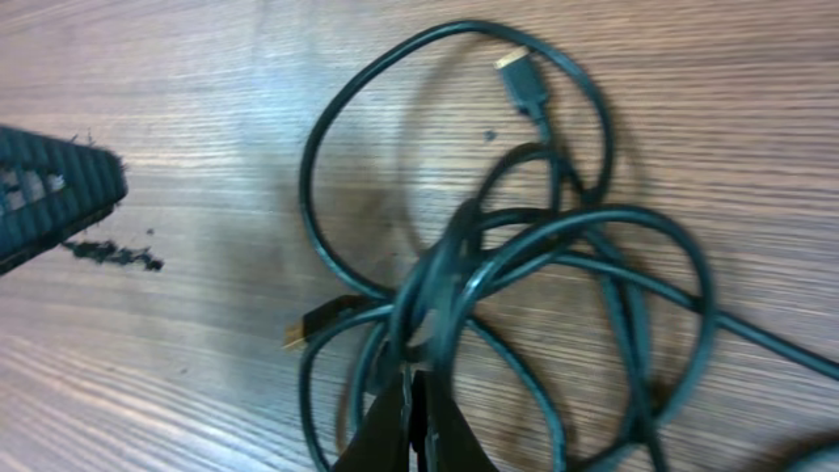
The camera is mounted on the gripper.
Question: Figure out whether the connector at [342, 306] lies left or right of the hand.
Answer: left

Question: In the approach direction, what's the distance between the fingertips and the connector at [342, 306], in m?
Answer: approx. 0.099 meters

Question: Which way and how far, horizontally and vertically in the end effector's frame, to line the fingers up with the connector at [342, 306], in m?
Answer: 0.035 meters to the left, then 0.044 meters down

